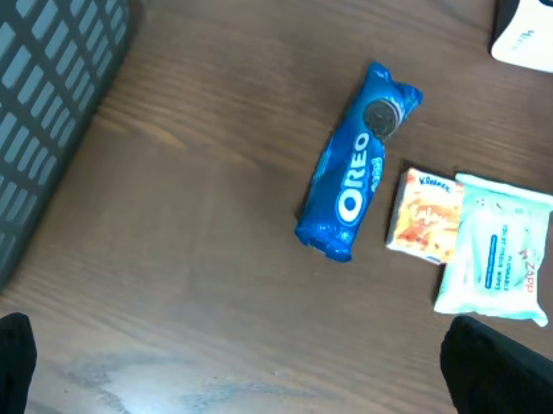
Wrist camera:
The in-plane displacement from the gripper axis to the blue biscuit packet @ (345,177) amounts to 9.7 centimeters to the right and 8.8 centimeters down.
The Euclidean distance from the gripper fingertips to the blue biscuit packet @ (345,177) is 30.4 centimeters.
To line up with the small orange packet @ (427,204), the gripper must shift right.
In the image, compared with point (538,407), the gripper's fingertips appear higher.
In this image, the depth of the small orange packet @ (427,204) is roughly 36.9 centimeters.
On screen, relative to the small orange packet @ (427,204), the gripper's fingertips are lower.
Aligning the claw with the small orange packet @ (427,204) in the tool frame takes 16.5 centimeters to the right and 10.4 centimeters down.
